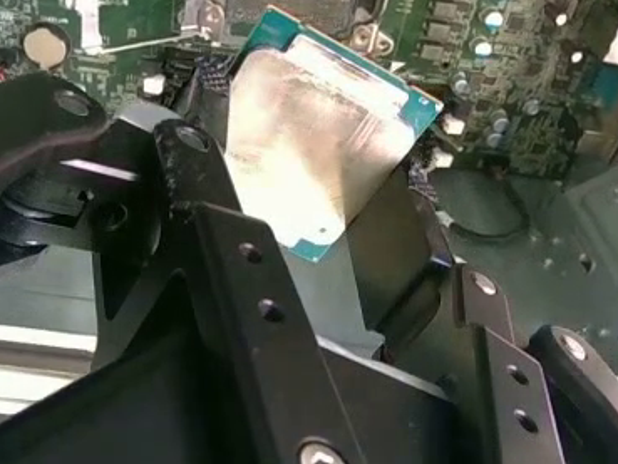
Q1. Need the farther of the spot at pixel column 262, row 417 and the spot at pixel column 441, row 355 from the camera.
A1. The spot at pixel column 441, row 355.

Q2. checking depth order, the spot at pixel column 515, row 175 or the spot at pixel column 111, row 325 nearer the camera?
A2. The spot at pixel column 111, row 325.

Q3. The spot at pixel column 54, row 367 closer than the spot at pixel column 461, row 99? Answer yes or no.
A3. Yes.

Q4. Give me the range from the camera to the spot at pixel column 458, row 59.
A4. 32.1 cm.

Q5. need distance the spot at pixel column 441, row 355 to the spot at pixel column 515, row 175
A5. 27.9 cm.

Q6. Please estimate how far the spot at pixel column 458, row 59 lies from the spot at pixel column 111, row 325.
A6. 26.1 cm.

